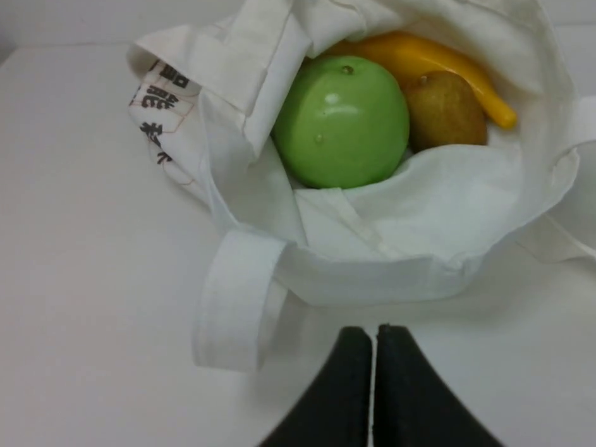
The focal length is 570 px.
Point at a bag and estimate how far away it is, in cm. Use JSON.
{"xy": [388, 242], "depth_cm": 31.9}
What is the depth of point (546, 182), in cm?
29.7
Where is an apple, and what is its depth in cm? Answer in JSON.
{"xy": [340, 129], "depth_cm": 30.7}
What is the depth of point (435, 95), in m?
0.342
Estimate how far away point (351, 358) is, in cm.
9.9
